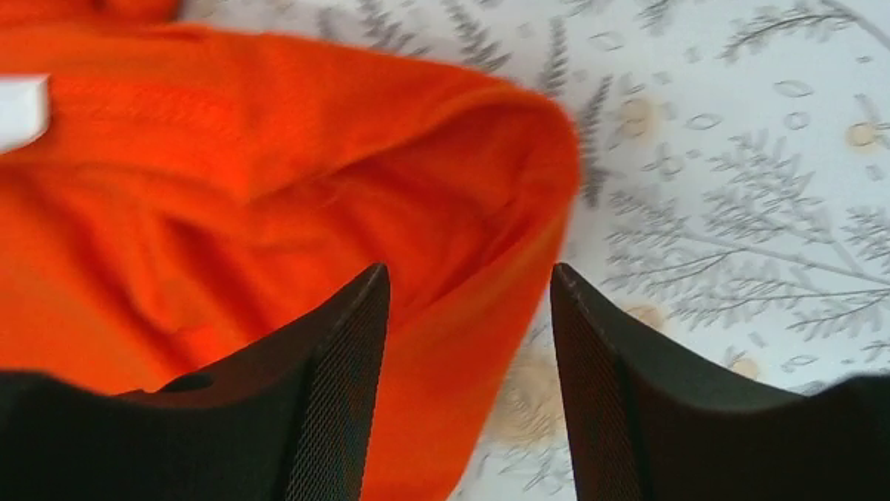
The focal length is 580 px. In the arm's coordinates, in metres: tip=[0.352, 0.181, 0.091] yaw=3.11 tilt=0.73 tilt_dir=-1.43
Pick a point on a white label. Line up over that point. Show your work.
White label: pixel (24, 98)
Spot straight below the gripper: (494, 233)
Gap right in the image ≈ -0.153 m
Gap up in the image ≈ 0.046 m
Image right, in the arm's axes = (cos(yaw), sin(yaw)) = (cos(3.11), sin(3.11)) = (-1.000, 0.032)
Image up, in the arm's axes = (-sin(yaw), cos(yaw)) = (-0.032, -1.000)
Move = gap right × image right + gap up × image up = -0.153 × (-1.000, 0.032) + 0.046 × (-0.032, -1.000) = (0.152, -0.051) m
Goal = tip + move = (0.352, 0.181) + (0.152, -0.051) = (0.504, 0.130) m
Length of the move = √(0.152² + (-0.051)²) = 0.160 m
Lined up before moving (within 0.02 m)? 0.160 ≥ 0.02, so no
